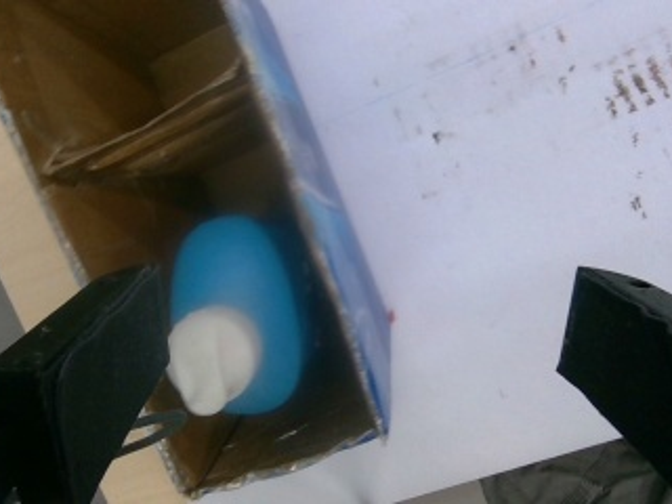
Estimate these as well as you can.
> Measure the width of the white cap at (213, 339) from the image.
0.032m or so.
